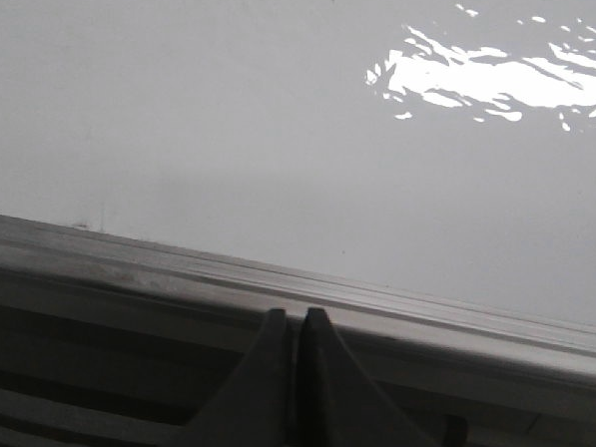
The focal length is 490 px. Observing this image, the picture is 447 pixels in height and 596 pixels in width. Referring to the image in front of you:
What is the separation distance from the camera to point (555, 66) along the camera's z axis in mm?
194

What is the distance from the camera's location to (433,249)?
0.615 feet

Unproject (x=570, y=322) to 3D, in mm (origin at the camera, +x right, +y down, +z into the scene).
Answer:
(99, 36, 183)

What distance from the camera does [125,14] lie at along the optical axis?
20.5cm

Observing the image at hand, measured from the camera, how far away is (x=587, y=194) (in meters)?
0.187

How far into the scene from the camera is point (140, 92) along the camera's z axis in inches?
7.88

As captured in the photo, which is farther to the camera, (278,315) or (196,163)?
(196,163)

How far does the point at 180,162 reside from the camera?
196 millimetres

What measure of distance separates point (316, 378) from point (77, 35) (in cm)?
18.5

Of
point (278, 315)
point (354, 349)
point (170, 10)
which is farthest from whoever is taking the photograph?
point (170, 10)

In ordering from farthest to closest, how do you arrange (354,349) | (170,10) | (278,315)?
(170,10) > (354,349) > (278,315)

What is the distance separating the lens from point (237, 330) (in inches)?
7.12

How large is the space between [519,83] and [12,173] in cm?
20.4

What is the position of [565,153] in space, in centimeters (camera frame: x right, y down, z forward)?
(10.2, -2.7, 18.9)

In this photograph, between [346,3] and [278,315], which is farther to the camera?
[346,3]

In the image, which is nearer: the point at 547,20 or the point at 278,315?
the point at 278,315

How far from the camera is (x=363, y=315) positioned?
180mm

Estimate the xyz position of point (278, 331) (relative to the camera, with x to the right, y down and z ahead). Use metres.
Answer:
(-0.004, 0.022, 0.099)

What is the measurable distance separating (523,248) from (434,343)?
4.9cm

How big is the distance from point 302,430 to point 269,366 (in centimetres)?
2.2

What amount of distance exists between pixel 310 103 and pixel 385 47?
3.8 centimetres

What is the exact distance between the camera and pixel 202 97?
19.9cm

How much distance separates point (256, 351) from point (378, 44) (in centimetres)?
14.9
